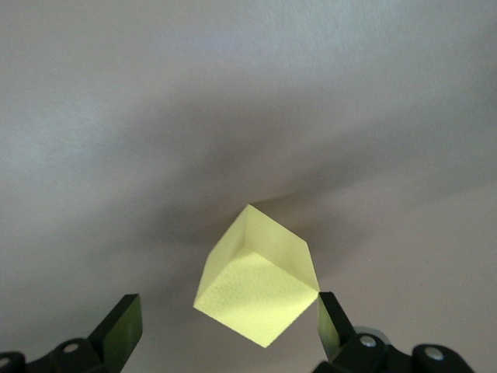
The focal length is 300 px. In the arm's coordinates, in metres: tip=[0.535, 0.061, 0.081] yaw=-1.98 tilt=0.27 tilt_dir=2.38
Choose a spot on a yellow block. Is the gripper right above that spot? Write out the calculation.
Yellow block: at (256, 288)
Where the gripper would land: (236, 269)
Gap right in the image ≈ 0.012 m
Gap up in the image ≈ -0.013 m
Image right, in the arm's axes = (cos(yaw), sin(yaw)) = (cos(-1.98), sin(-1.98)) = (-0.398, -0.917)
Image up, in the arm's axes = (-sin(yaw), cos(yaw)) = (0.917, -0.398)
Move = gap right · image right + gap up · image up = 0.012 · (-0.398, -0.917) + (-0.013) · (0.917, -0.398) = (-0.017, -0.006) m
Target = tip + move = (0.535, 0.061) + (-0.017, -0.006) = (0.518, 0.055) m
Distance to move = √((-0.017)² + (-0.006)²) = 0.018 m
Lined up (within 0.02 m)? 0.018 < 0.02, so yes
